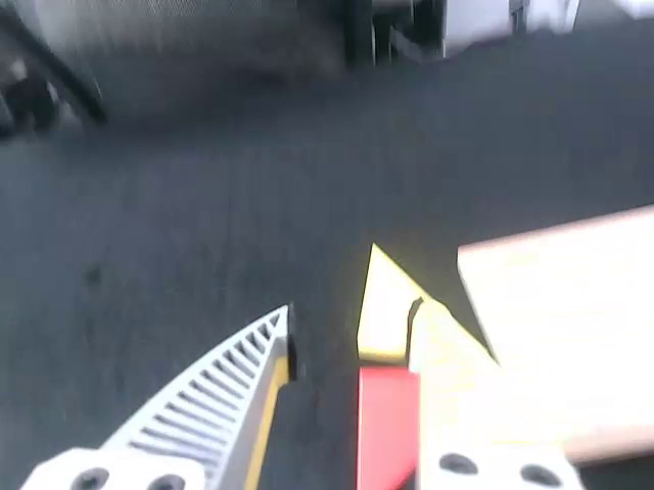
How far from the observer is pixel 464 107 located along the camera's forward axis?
39.6cm

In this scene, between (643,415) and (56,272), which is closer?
(643,415)

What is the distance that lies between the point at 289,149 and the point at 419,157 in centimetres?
11.2

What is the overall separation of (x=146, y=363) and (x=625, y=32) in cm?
48.5

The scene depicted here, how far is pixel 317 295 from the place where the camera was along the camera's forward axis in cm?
30.0

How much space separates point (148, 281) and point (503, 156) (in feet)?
0.905

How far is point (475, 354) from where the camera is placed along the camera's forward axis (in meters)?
0.102

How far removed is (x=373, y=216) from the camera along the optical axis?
1.104 feet

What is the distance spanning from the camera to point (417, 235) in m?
0.318

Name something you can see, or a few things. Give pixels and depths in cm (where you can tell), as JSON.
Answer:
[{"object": "red triangle", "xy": [388, 429], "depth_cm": 21.4}, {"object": "yellow triangle", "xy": [383, 306]}]

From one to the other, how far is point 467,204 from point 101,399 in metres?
0.267

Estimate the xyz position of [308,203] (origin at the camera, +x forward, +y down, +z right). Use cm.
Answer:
(35.7, -2.7, -0.6)

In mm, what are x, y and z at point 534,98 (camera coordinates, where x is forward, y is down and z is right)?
(385, -116, 180)

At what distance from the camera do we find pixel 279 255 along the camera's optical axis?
32.8cm

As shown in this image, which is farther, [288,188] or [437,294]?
[288,188]

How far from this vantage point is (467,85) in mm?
416

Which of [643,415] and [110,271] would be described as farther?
[110,271]

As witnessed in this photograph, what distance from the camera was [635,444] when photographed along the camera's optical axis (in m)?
0.207
